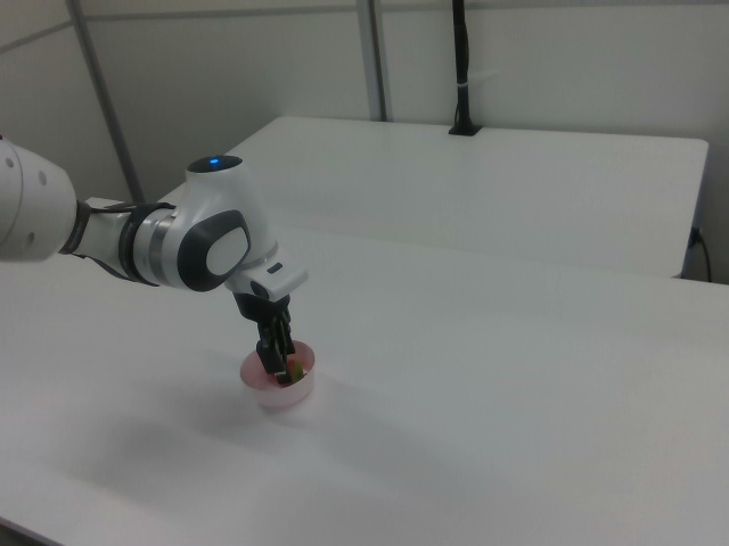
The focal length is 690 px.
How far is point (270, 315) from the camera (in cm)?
96.1
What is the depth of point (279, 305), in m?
0.96
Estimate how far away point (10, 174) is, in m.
0.59
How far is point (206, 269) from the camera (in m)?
0.81
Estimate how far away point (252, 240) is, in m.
0.89
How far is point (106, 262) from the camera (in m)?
0.85
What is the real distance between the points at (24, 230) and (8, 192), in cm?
3.8
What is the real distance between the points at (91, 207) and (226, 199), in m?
0.16
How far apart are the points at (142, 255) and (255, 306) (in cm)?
18.3
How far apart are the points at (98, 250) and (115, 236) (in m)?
0.03
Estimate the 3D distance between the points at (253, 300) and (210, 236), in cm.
15.9
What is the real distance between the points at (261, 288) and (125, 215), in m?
0.19
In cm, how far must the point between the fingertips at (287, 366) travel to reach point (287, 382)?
4.5
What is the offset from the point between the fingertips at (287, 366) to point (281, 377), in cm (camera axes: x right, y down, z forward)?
-0.3, 0.8, -4.8
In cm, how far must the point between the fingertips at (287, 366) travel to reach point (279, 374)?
5.2
